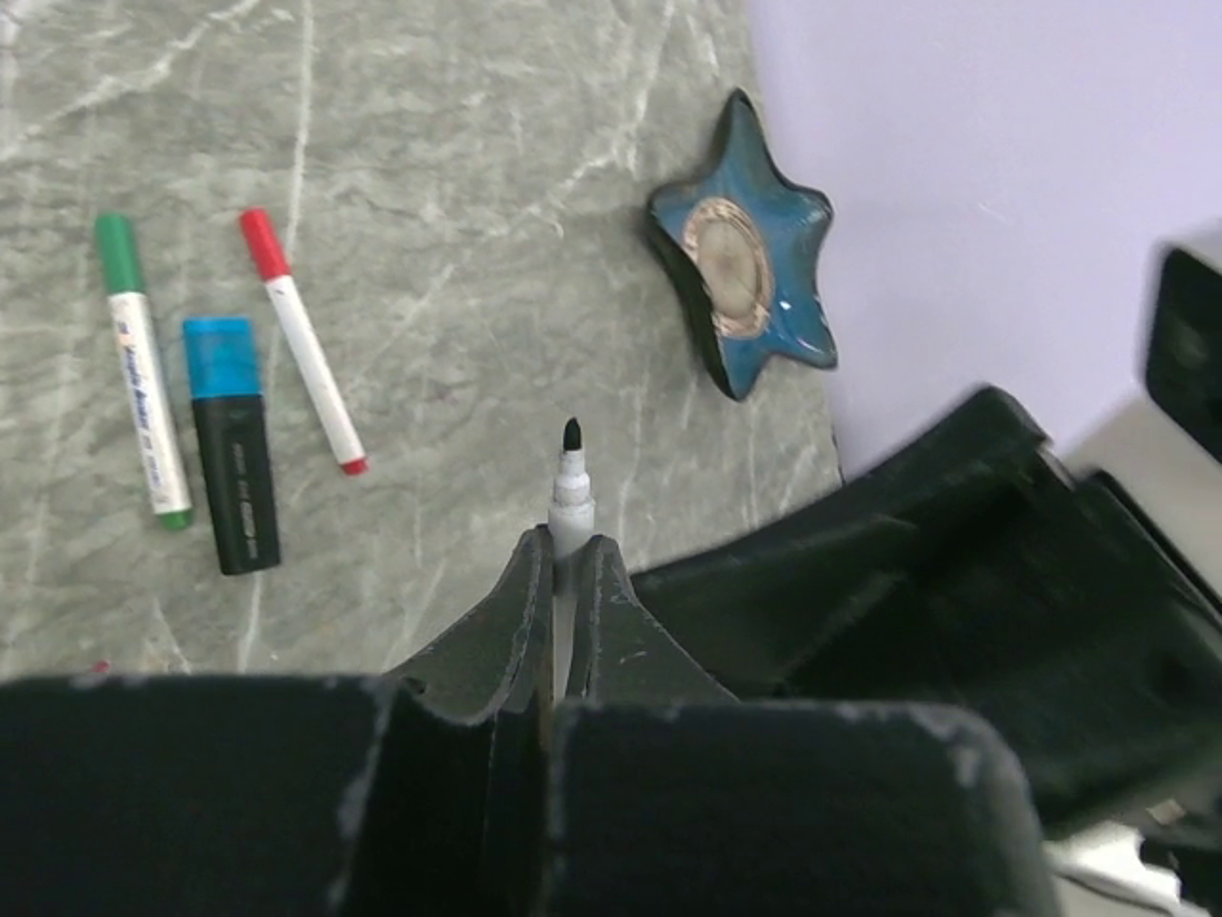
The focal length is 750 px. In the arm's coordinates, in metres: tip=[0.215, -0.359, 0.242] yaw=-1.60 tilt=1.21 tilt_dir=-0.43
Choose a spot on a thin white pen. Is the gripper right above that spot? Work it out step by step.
Thin white pen: at (569, 501)
Where the gripper would land: (207, 563)
Offset right in the picture ~ -0.008 m (as if seen from straight overhead; perspective puts the point's pixel right of the landing spot)
Offset up in the picture ~ 0.009 m
Picture right, in the arm's axes = (cos(yaw), sin(yaw)) = (cos(-1.60), sin(-1.60)) = (-0.029, -1.000)
Picture up, in the arm's axes = (-sin(yaw), cos(yaw)) = (1.000, -0.029)
Move = offset right * picture right + offset up * picture up = -0.008 * (-0.029, -1.000) + 0.009 * (1.000, -0.029) = (0.009, 0.008) m
Goal = tip + move = (0.215, -0.359) + (0.009, 0.008) = (0.224, -0.351) m
Distance to move = sqrt(0.009**2 + 0.008**2) = 0.012 m
Lined up (within 0.02 m)? 0.012 < 0.02, so yes
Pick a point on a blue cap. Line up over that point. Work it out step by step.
Blue cap: at (222, 358)
Where the gripper would land: (207, 563)
Offset right in the picture ~ -0.007 m
Offset up in the picture ~ 0.082 m
Picture right, in the arm's axes = (cos(yaw), sin(yaw)) = (cos(-1.60), sin(-1.60)) = (-0.029, -1.000)
Picture up, in the arm's axes = (-sin(yaw), cos(yaw)) = (1.000, -0.029)
Move = offset right * picture right + offset up * picture up = -0.007 * (-0.029, -1.000) + 0.082 * (1.000, -0.029) = (0.082, 0.005) m
Goal = tip + move = (0.215, -0.359) + (0.082, 0.005) = (0.297, -0.354) m
Distance to move = sqrt(0.082**2 + 0.005**2) = 0.082 m
Lined up before moving (within 0.02 m)? 0.082 >= 0.02, so no
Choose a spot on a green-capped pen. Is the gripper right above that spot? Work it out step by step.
Green-capped pen: at (144, 383)
Where the gripper would land: (207, 563)
Offset right in the picture ~ -0.032 m
Offset up in the picture ~ 0.068 m
Picture right, in the arm's axes = (cos(yaw), sin(yaw)) = (cos(-1.60), sin(-1.60)) = (-0.029, -1.000)
Picture up, in the arm's axes = (-sin(yaw), cos(yaw)) = (1.000, -0.029)
Move = offset right * picture right + offset up * picture up = -0.032 * (-0.029, -1.000) + 0.068 * (1.000, -0.029) = (0.069, 0.030) m
Goal = tip + move = (0.215, -0.359) + (0.069, 0.030) = (0.284, -0.329) m
Distance to move = sqrt(0.069**2 + 0.030**2) = 0.075 m
Lined up (within 0.02 m)? 0.075 >= 0.02, so no
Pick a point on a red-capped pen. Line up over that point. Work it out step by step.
Red-capped pen: at (308, 352)
Where the gripper would land: (207, 563)
Offset right in the picture ~ 0.030 m
Offset up in the picture ~ 0.094 m
Picture right, in the arm's axes = (cos(yaw), sin(yaw)) = (cos(-1.60), sin(-1.60)) = (-0.029, -1.000)
Picture up, in the arm's axes = (-sin(yaw), cos(yaw)) = (1.000, -0.029)
Move = offset right * picture right + offset up * picture up = 0.030 * (-0.029, -1.000) + 0.094 * (1.000, -0.029) = (0.093, -0.033) m
Goal = tip + move = (0.215, -0.359) + (0.093, -0.033) = (0.308, -0.392) m
Distance to move = sqrt(0.093**2 + (-0.033)**2) = 0.099 m
Lined up before moving (within 0.02 m)? 0.099 >= 0.02, so no
